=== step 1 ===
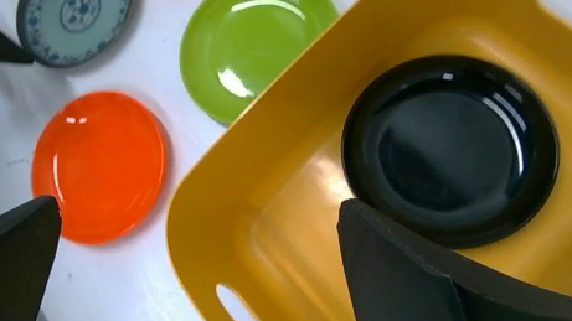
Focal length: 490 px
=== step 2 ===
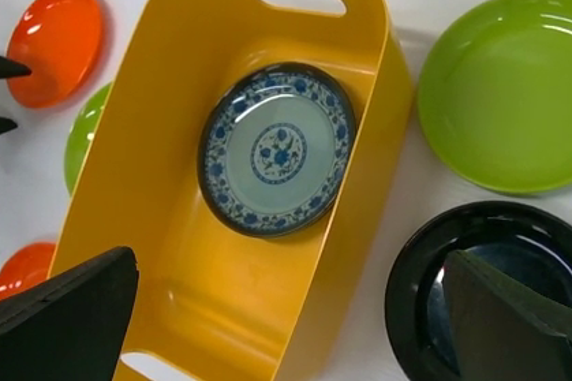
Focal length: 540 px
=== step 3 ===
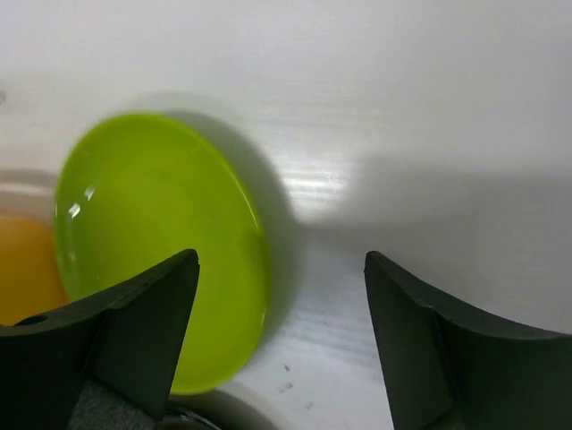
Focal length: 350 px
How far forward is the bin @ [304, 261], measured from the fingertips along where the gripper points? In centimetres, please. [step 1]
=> 10.4 cm
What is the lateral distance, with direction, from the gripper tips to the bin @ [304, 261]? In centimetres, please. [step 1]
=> 7.8 cm to the right
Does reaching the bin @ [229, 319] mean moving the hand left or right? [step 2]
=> left
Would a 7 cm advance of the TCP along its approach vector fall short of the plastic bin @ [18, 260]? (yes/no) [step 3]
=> no
